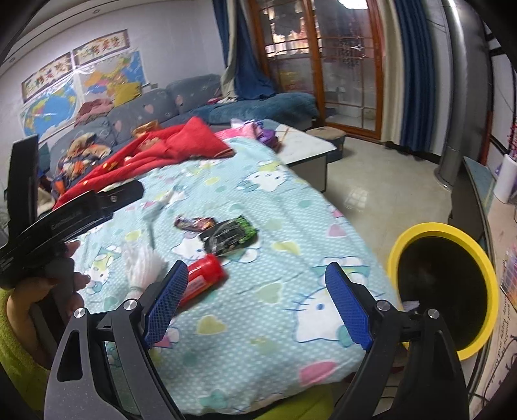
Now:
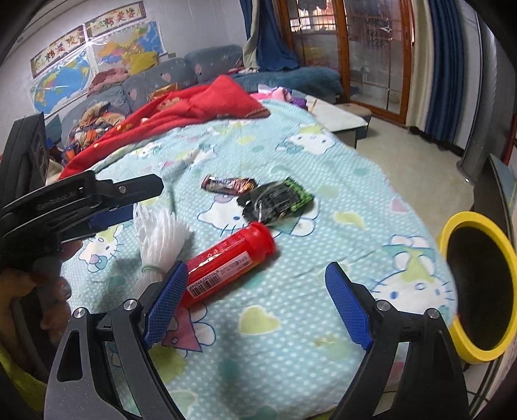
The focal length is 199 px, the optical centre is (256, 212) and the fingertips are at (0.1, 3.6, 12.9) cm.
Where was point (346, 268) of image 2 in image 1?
[280, 286]
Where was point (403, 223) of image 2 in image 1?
[338, 246]
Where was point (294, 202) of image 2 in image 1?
[241, 236]
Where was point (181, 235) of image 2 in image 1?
[157, 264]
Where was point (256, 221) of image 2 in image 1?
[210, 253]
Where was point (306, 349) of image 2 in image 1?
[244, 345]
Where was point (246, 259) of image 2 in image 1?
[201, 281]
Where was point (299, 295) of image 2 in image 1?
[241, 306]
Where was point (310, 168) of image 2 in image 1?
[261, 204]
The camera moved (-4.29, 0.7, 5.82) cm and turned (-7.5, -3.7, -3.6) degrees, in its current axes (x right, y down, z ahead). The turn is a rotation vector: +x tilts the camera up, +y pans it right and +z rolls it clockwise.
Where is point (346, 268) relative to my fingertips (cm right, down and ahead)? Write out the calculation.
In image 1: (280, 286)
Lens distortion: too large to triangulate
Estimated depth ≈ 15.3 cm
Right of the camera ≈ 7.7 cm
Down from the camera ≈ 4.9 cm
From the fingertips = (right, down, depth) - fingertips = (7.7, 4.9, 15.3) - (0.1, 3.6, 12.9) = (7.6, 1.3, 2.4) cm
Between the fingers? no
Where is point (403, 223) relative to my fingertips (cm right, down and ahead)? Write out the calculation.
In image 1: (338, 246)
Lens distortion: too large to triangulate
Estimated depth ≈ 17.1 cm
Right of the camera ≈ 15.8 cm
Down from the camera ≈ 1.2 cm
From the fingertips = (right, down, depth) - fingertips = (15.8, 1.2, 17.1) - (0.1, 3.6, 12.9) = (15.7, -2.4, 4.2) cm
Between the fingers? no
